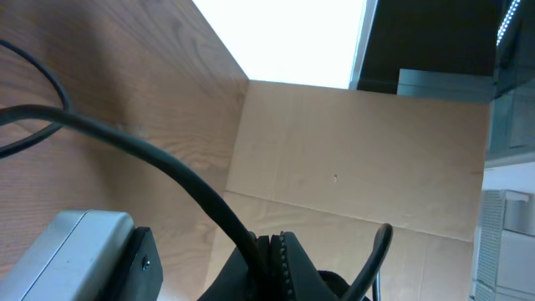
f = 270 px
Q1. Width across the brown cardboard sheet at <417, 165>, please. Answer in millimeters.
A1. It measures about 404 millimetres.

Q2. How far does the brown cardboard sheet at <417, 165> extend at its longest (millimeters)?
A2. Estimated 762 millimetres.

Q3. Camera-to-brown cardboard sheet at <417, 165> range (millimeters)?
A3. The brown cardboard sheet at <417, 165> sits about 822 millimetres away.

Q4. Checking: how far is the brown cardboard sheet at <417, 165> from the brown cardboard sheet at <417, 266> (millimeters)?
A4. It's about 298 millimetres.

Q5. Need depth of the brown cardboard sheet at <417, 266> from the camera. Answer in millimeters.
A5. About 792 millimetres from the camera.

